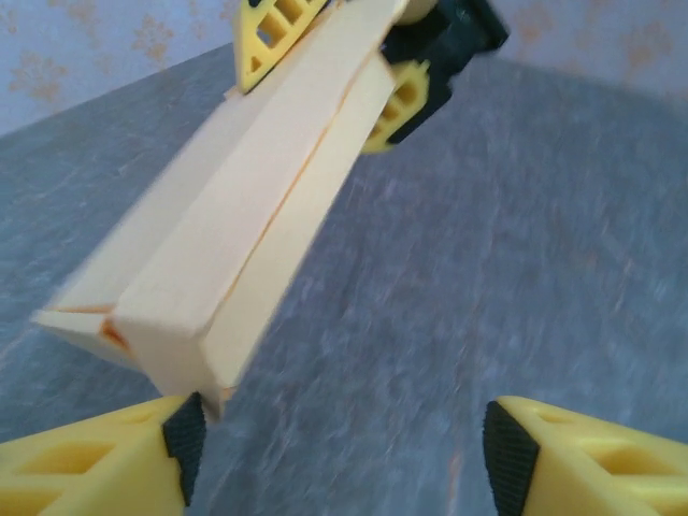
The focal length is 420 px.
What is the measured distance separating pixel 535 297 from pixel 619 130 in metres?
0.28

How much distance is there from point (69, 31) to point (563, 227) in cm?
52.5

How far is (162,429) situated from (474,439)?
0.19 m

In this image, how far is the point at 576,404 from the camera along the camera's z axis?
232mm

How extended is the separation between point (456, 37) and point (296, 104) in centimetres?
9.3

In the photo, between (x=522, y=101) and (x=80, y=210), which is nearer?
(x=80, y=210)

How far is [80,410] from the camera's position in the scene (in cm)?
22.8

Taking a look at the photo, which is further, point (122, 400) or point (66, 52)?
point (66, 52)

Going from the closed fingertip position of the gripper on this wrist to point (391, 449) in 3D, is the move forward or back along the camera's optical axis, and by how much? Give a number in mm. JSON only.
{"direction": "forward", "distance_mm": 121}

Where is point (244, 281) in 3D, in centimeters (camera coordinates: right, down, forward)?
(-2.2, 0.5, 9.8)

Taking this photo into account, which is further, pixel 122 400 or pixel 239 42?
pixel 122 400

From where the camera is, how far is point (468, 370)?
0.810 ft

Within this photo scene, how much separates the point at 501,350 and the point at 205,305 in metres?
0.21

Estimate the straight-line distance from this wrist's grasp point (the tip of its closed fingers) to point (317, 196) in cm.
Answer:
6.3

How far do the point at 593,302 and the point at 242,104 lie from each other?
0.26 m

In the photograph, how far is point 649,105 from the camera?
48.7 centimetres

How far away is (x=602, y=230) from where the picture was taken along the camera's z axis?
0.33 m

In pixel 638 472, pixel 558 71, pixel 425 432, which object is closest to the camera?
pixel 638 472

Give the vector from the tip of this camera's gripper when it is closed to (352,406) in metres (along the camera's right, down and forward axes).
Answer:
(0.006, 0.046, 0.137)

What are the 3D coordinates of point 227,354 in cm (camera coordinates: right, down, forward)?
(-2.4, 2.1, 9.2)

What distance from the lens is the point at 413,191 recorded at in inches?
14.45

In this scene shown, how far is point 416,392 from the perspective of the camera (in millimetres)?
237

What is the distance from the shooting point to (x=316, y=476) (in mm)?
205

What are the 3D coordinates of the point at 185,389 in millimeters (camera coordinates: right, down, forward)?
(-37, 32, 102)

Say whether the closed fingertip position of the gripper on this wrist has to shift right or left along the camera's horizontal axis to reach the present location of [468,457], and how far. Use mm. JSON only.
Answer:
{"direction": "right", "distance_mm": 64}

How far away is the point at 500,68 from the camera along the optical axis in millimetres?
559

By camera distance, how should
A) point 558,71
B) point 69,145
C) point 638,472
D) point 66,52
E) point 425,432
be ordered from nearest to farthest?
point 638,472
point 425,432
point 69,145
point 66,52
point 558,71
